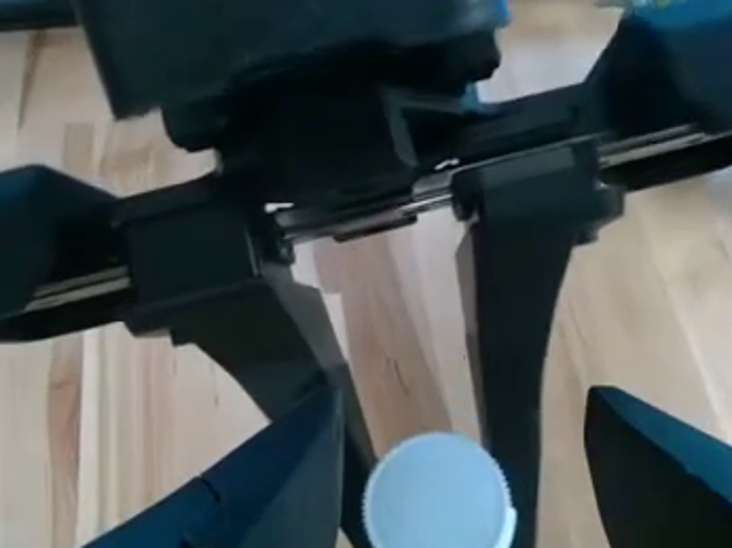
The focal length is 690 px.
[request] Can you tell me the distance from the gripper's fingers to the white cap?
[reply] 24 millimetres
